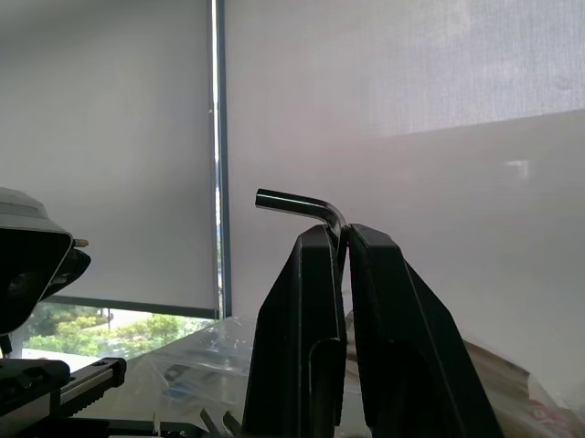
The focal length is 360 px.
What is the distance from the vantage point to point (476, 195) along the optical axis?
1.699ft

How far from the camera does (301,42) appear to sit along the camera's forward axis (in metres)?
0.637

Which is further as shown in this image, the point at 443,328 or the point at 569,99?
the point at 569,99

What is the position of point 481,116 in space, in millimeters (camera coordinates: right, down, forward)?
(276, -147, 510)

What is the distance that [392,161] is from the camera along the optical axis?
1.893 ft

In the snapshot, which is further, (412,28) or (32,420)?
(412,28)

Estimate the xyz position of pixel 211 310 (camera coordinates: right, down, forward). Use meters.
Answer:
(-0.162, 0.196, 0.768)

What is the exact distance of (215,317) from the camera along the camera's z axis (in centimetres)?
77.0

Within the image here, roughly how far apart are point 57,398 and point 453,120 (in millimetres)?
557

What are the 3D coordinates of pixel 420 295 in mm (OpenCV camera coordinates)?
(25, 15, 68)

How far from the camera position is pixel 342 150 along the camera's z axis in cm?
61.7

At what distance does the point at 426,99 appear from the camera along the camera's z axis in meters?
0.545

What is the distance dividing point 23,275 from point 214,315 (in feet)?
2.163

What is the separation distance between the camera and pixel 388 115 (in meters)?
0.575

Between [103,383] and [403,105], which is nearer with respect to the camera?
[103,383]

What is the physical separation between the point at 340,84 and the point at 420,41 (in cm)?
13.6

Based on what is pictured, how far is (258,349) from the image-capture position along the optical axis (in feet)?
0.205

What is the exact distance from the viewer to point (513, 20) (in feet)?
1.581

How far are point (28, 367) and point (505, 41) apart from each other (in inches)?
24.05

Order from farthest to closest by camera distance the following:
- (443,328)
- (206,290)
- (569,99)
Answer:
(206,290), (569,99), (443,328)

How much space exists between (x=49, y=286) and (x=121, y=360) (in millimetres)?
59

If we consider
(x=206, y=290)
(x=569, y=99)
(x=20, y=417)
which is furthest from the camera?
(x=206, y=290)

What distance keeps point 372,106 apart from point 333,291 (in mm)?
570
